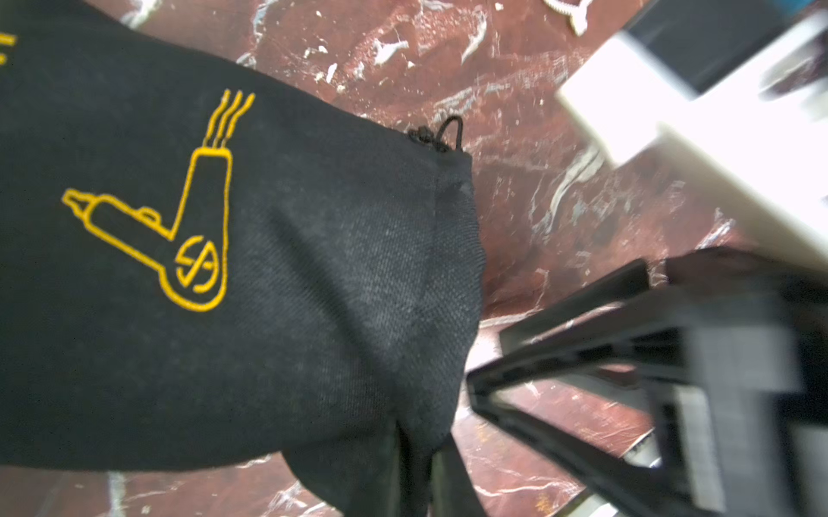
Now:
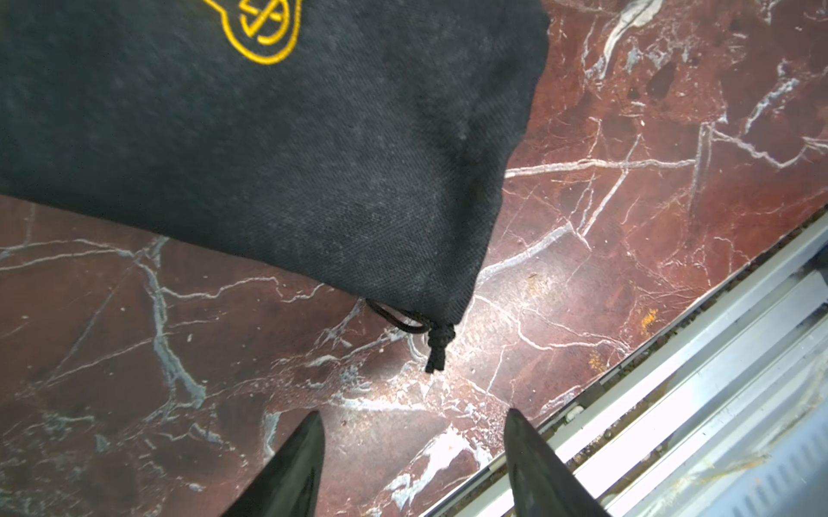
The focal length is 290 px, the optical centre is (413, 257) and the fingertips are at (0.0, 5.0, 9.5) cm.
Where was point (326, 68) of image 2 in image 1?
[262, 309]
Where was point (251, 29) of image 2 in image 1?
[186, 279]
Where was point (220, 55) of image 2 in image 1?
[159, 311]
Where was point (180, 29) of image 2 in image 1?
[120, 295]
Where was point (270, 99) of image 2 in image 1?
[209, 347]
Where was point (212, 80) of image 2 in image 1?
[148, 339]
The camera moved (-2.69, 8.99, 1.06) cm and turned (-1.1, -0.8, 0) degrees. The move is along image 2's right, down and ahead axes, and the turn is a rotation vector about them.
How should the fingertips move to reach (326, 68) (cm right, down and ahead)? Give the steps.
In image 1: (262, 309)
Lens distortion: small
Without the rotation = (262, 309) rotated by (1.1, 0.8, 0) degrees = (268, 303)
Disparity in y = 303 - 68 = 235 px
Pixels from centre = 303 - 257 = 46 px
Depth = (focal length · move down - pixels from centre · move ahead) / disparity = (290 · 8.99 - 46 · 1.06) / 235 = (2607.1 - 48.76) / 235 = 2558.34 / 235 = 10.9 cm
Right of the camera ≈ -3.3 cm
Down from the camera ≈ -6.7 cm
Offset = (right, down, depth) - fingertips = (-3.3, -6.7, 10.9) - (0.0, 5.0, 9.5) = (-3.3, -11.7, 1.4) cm
Between the fingers? no
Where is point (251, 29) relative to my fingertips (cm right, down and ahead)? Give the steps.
In image 1: (186, 279)
Lens distortion: small
Without the rotation = (186, 279) rotated by (1.1, 0.8, 0) degrees = (193, 273)
Disparity in y = 273 - 29 = 244 px
Pixels from centre = 273 - 257 = 16 px
Depth = (focal length · move down - pixels from centre · move ahead) / disparity = (290 · 8.99 - 16 · 1.06) / 244 = (2607.1 - 16.96) / 244 = 2590.14 / 244 = 10.6 cm
Right of the camera ≈ -5.9 cm
Down from the camera ≈ -7.8 cm
Offset = (right, down, depth) - fingertips = (-5.9, -7.8, 10.6) - (0.0, 5.0, 9.5) = (-5.9, -12.8, 1.1) cm
Between the fingers? no
